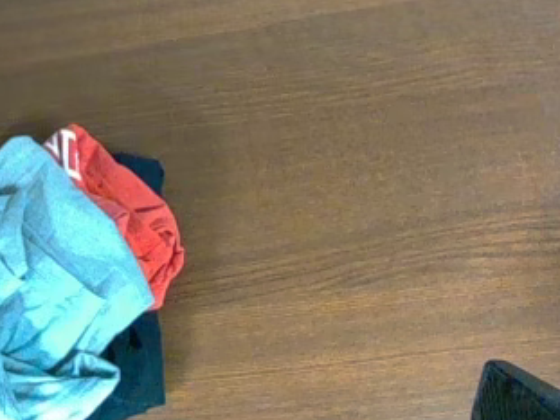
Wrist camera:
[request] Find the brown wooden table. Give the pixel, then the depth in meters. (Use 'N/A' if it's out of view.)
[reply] [465, 118], 0.566 metres
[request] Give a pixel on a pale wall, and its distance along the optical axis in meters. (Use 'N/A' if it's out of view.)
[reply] N/A
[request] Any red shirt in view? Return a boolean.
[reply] true
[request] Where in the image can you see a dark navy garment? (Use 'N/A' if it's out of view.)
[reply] [137, 377]
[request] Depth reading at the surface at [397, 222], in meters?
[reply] 0.537 metres
